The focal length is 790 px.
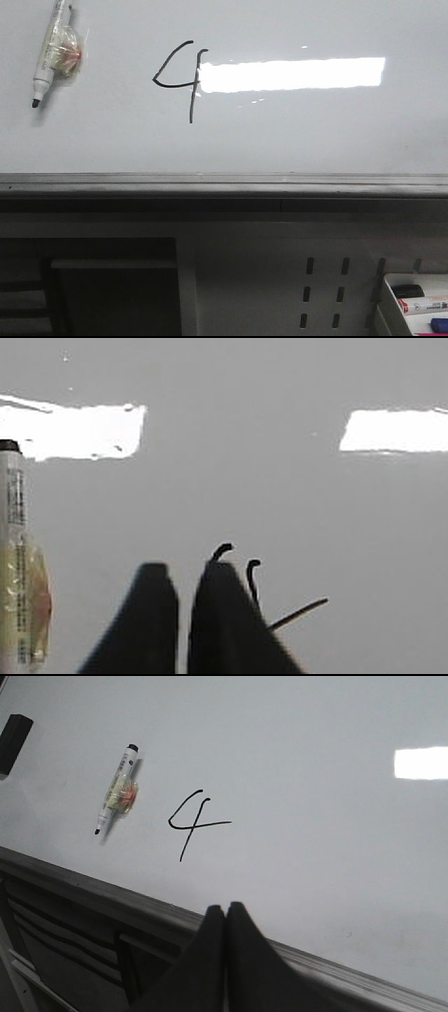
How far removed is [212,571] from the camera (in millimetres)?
108

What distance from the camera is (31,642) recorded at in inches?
12.07

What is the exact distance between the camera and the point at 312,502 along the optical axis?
1.504 feet

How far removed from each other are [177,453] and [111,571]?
0.079 m

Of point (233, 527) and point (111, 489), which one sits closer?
point (111, 489)

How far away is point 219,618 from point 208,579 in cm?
1.1

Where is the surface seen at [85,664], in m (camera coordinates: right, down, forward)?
(-0.015, 0.017, 0.087)

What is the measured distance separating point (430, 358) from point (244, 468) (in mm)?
209

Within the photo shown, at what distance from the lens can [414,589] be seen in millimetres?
474

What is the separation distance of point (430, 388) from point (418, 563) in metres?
0.141

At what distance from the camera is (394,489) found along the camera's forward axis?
0.497 metres

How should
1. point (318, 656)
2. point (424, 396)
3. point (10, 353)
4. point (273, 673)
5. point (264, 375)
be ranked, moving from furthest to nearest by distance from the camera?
point (424, 396), point (264, 375), point (318, 656), point (10, 353), point (273, 673)

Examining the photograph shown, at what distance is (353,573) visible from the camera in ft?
1.491

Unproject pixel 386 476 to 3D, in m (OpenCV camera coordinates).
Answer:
(0.100, -0.018, 0.498)

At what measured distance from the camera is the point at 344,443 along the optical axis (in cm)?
49.1

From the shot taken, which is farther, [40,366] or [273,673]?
[40,366]

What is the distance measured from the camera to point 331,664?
1.393 ft

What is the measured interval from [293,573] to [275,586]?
1.5cm

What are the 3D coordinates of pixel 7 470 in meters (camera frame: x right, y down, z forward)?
(-0.088, -0.014, 0.318)

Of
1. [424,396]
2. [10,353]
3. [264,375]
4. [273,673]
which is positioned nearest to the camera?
[273,673]

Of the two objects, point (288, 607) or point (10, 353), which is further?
point (288, 607)

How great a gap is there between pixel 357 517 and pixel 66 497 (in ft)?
0.589

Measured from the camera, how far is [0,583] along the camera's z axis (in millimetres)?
302
